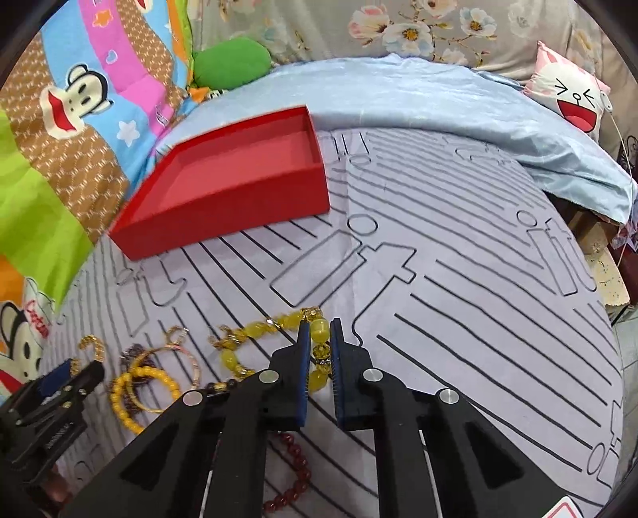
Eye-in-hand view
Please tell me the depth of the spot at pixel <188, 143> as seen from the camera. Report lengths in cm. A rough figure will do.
34 centimeters.
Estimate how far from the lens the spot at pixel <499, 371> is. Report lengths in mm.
112 millimeters.
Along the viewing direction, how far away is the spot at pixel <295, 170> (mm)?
181 millimeters.
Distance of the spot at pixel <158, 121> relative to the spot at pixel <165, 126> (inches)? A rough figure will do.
1 inch.
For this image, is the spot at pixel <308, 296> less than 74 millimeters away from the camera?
No.
